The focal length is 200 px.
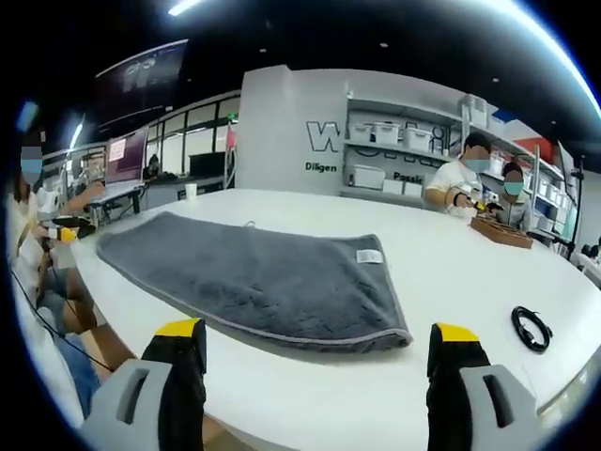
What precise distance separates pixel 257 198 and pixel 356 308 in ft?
2.905

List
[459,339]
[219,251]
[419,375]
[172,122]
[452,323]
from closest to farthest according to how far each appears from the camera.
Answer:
[459,339], [419,375], [452,323], [219,251], [172,122]

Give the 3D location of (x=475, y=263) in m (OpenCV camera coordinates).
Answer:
(0.446, 0.078, 0.401)

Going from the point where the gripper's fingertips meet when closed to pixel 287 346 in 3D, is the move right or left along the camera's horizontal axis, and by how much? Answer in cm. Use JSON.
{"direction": "left", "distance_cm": 3.7}

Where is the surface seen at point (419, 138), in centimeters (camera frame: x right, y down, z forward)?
(121.3, -108.5, 181.4)

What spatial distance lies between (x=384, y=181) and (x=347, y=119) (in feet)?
3.327

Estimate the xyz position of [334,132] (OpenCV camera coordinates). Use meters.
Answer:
(0.337, -1.489, 2.596)

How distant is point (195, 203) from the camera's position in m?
0.849

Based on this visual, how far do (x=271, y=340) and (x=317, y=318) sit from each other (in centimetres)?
6.3

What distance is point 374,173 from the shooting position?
229.5cm

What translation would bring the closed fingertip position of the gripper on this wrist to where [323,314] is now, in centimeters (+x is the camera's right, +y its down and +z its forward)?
(0.4, 4.5, 11.0)

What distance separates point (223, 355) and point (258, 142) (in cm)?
311.8

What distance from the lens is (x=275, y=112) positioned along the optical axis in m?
2.561

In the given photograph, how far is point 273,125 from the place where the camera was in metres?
2.648

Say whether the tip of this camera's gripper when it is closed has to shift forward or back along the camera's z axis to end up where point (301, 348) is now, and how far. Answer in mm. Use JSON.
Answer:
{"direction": "forward", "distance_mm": 64}

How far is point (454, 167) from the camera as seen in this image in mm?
1079

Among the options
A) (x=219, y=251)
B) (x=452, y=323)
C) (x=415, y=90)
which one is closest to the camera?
(x=452, y=323)

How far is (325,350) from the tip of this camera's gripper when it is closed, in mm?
93

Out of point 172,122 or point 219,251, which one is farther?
point 172,122

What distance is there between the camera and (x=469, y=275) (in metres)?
0.343

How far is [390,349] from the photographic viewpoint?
18.7 centimetres

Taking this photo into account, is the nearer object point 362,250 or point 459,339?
point 459,339

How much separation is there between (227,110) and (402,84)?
3292 millimetres

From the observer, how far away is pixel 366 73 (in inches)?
85.22

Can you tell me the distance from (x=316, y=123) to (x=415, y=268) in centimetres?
281.1

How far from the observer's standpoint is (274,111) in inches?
100.68

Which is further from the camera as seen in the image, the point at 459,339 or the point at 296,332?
the point at 296,332
